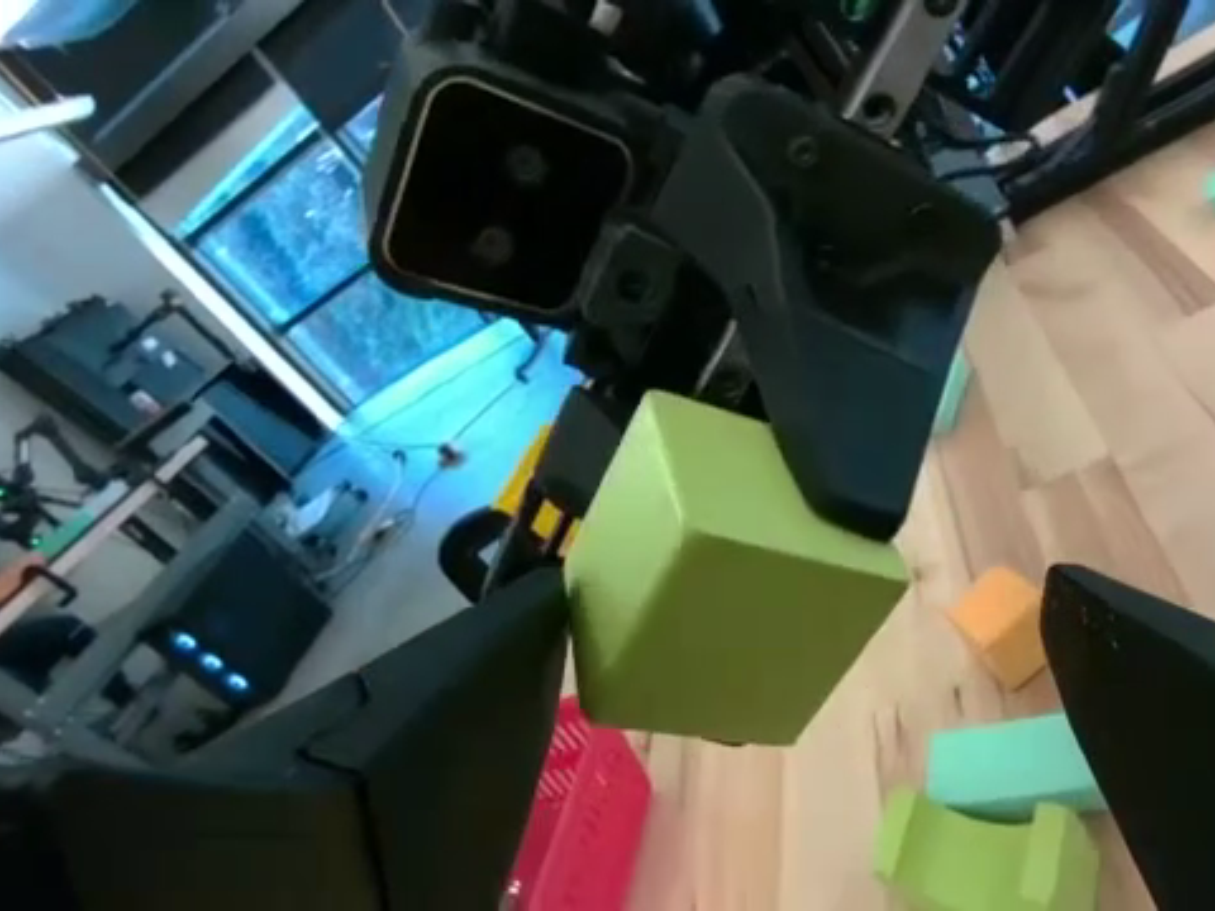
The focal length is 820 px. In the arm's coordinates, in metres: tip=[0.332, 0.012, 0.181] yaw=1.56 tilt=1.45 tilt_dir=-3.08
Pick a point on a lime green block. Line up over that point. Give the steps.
Lime green block: pixel (735, 595)
Going straight down, the gripper lands at: (805, 606)
Error right in the image ~ -0.002 m
Error up in the image ~ -0.011 m
Image right, in the arm's axes = (cos(yaw), sin(yaw)) = (cos(1.56), sin(1.56)) = (0.011, 1.000)
Image up, in the arm's axes = (-sin(yaw), cos(yaw)) = (-1.000, 0.011)
Move = error right * image right + error up * image up = -0.002 * (0.011, 1.000) + (-0.011) * (-1.000, 0.011) = (0.011, -0.002) m
Target = tip + move = (0.332, 0.012) + (0.011, -0.002) = (0.343, 0.010) m
Length of the move = sqrt(0.011**2 + (-0.002)**2) = 0.011 m
Lined up to begin with (within 0.02 m)? 0.011 < 0.02, so yes
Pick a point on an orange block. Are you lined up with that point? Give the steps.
Orange block: pixel (1001, 608)
Going straight down, the gripper lands at: (805, 606)
Error right in the image ~ 0.013 m
Error up in the image ~ 0.162 m
Image right, in the arm's axes = (cos(yaw), sin(yaw)) = (cos(1.56), sin(1.56)) = (0.011, 1.000)
Image up, in the arm's axes = (-sin(yaw), cos(yaw)) = (-1.000, 0.011)
Move = error right * image right + error up * image up = 0.013 * (0.011, 1.000) + 0.162 * (-1.000, 0.011) = (-0.162, 0.015) m
Target = tip + move = (0.332, 0.012) + (-0.162, 0.015) = (0.170, 0.027) m
Length of the move = sqrt((-0.162)**2 + 0.015**2) = 0.163 m
Lined up (within 0.02 m)? 0.163 >= 0.02, so no
